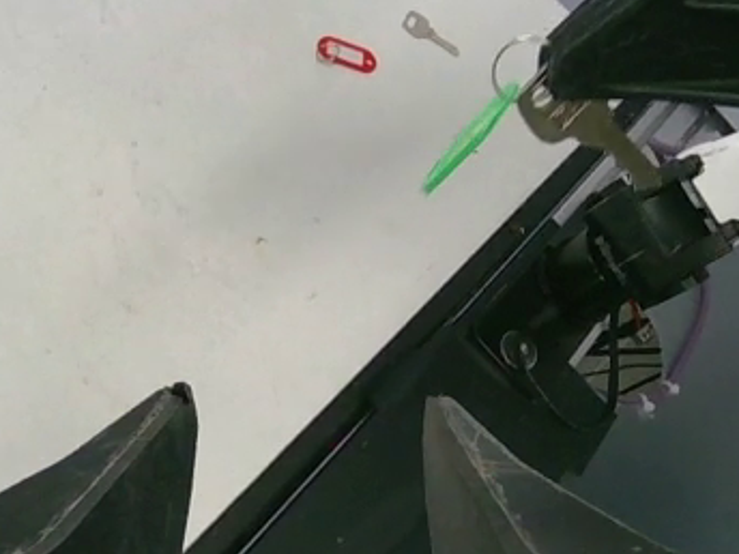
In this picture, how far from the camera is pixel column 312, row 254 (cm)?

56.5

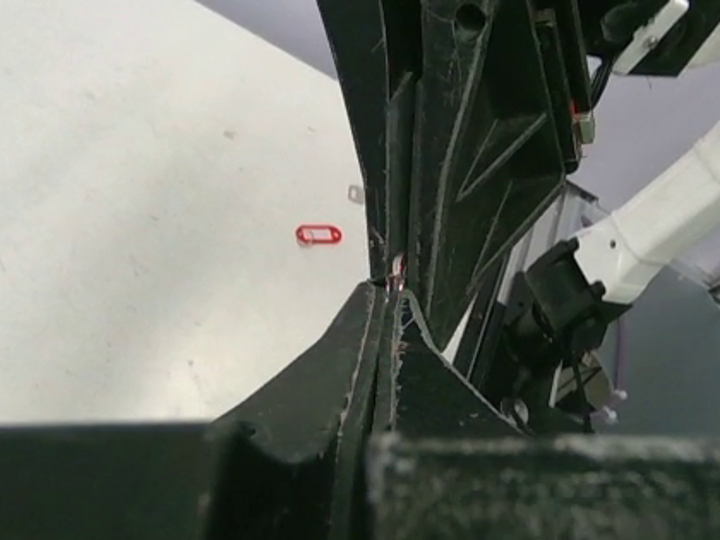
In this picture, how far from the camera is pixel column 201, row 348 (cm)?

57.7

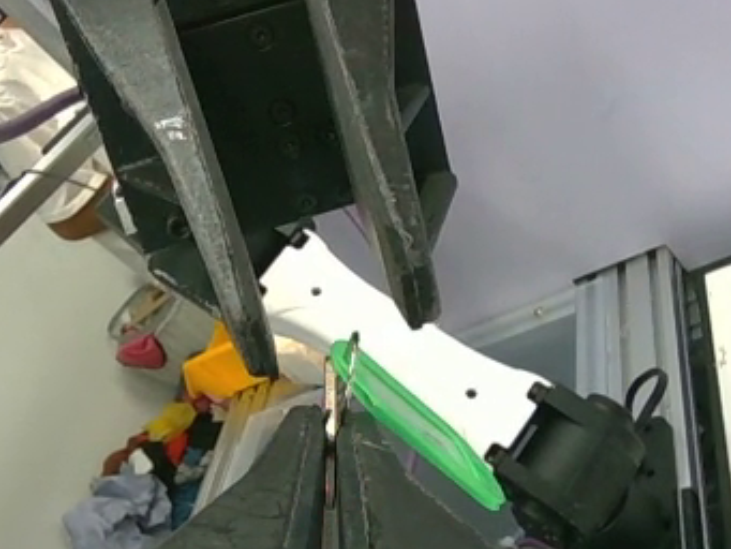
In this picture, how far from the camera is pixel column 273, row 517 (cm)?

9.2

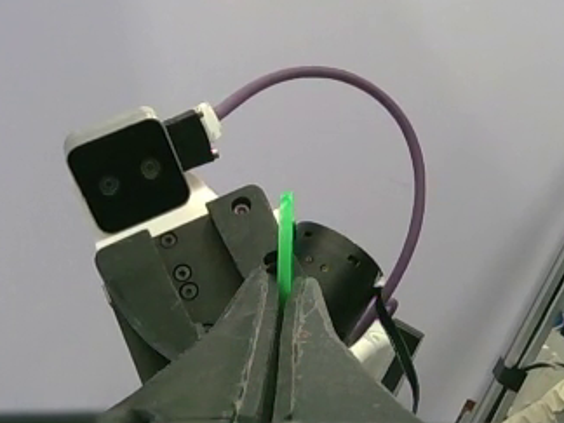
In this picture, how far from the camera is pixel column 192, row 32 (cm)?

82.4

